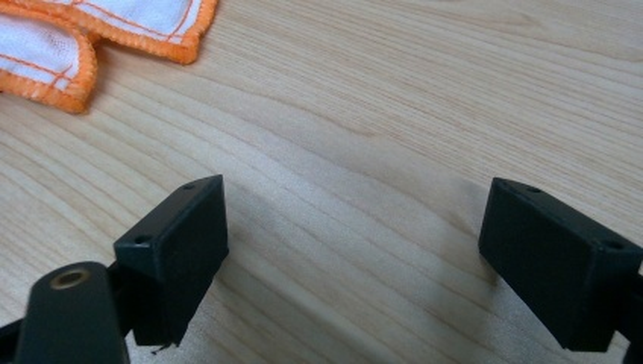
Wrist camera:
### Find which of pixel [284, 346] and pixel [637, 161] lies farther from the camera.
Pixel [637, 161].

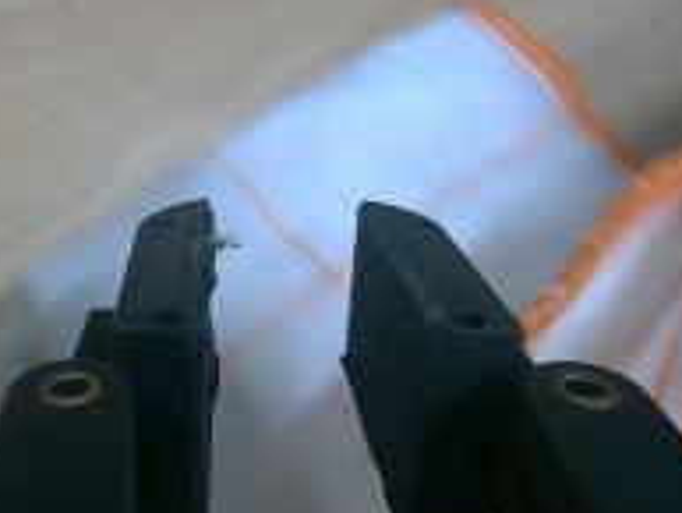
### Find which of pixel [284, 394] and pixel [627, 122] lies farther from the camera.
Pixel [627, 122].

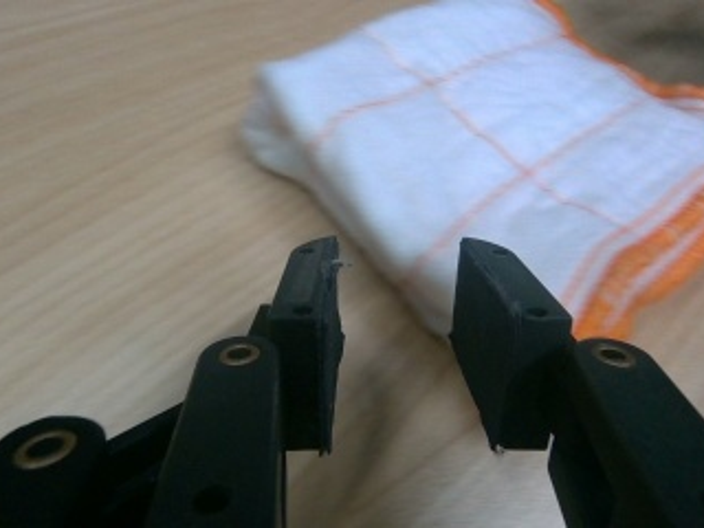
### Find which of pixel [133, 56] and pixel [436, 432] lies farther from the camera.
Pixel [133, 56].

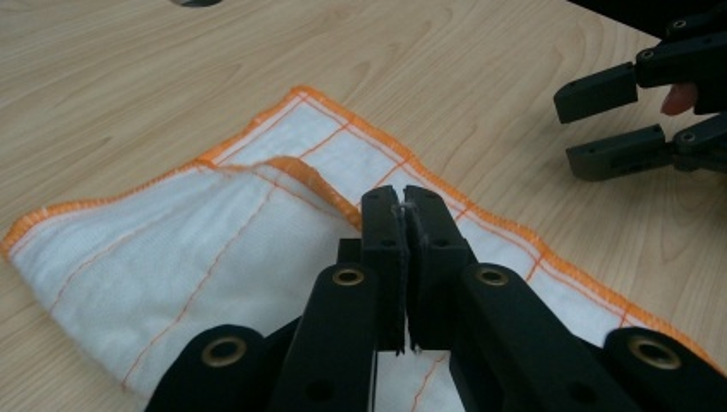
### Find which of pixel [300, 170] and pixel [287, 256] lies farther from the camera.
Pixel [300, 170].

